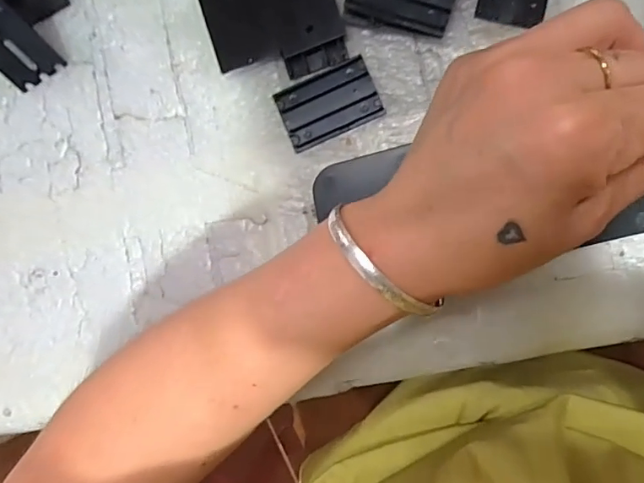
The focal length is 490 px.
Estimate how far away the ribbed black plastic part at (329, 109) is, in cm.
26.9
